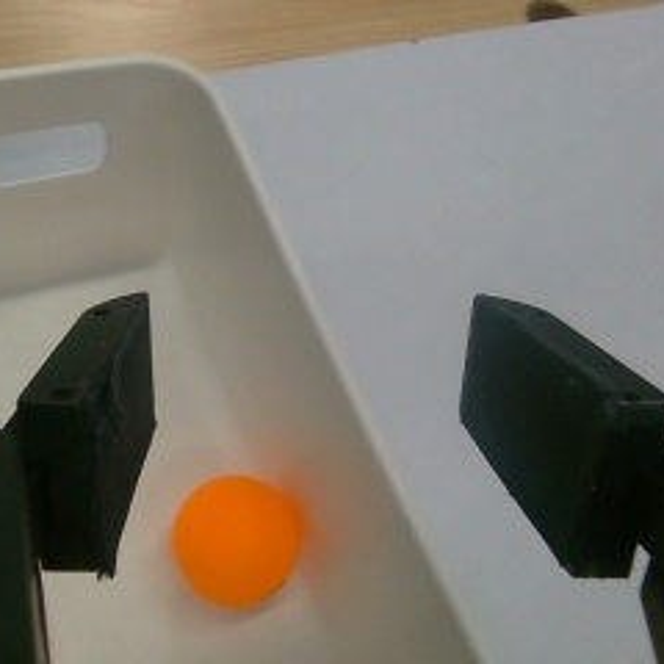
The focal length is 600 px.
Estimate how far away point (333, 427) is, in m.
0.166
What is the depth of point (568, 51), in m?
0.385
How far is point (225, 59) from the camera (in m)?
0.360
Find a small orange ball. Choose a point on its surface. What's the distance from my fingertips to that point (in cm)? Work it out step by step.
Where the fingertips would meet: pixel (302, 343), depth ≈ 11.2 cm
Small orange ball: pixel (239, 524), depth ≈ 20.5 cm
Forward = object depth − fingertip depth = 20.5 − 11.2 = 9.3 cm
Right of the fingertips ≈ -1.3 cm
Down from the fingertips ≈ 6.3 cm
Distance = √(forward² + right² + down²) = √(9.3² + (-1.3)² + 6.3²) = 11.3 cm
